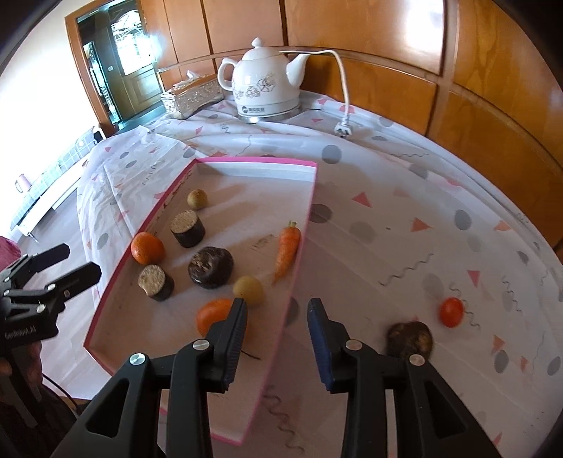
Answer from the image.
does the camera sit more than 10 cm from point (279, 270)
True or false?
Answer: True
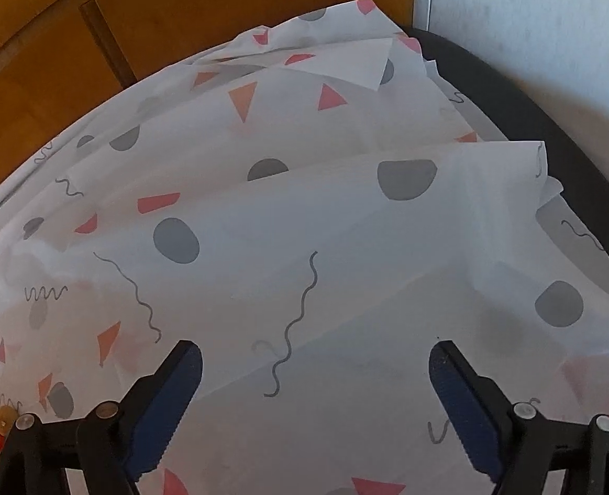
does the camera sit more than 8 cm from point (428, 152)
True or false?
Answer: True
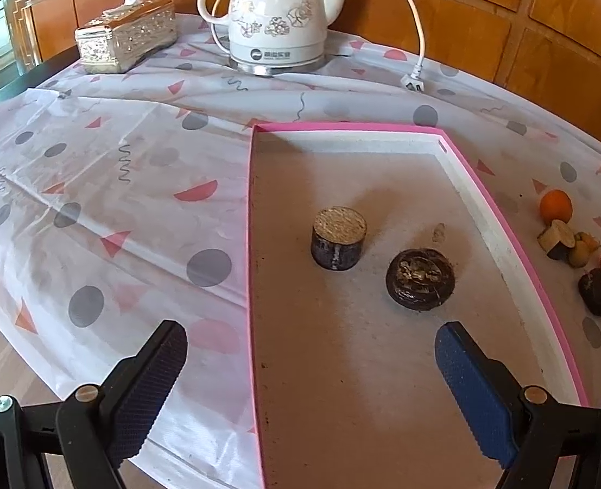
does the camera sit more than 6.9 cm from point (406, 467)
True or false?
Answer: True
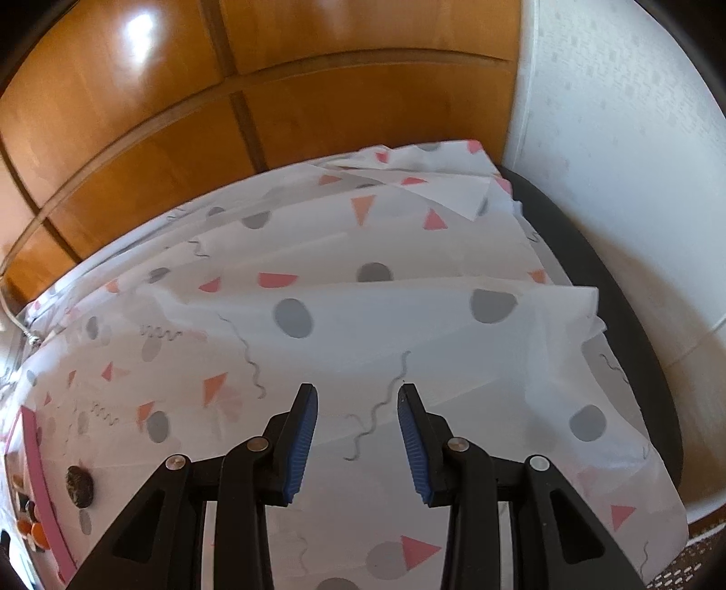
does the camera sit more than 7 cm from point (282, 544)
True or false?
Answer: True
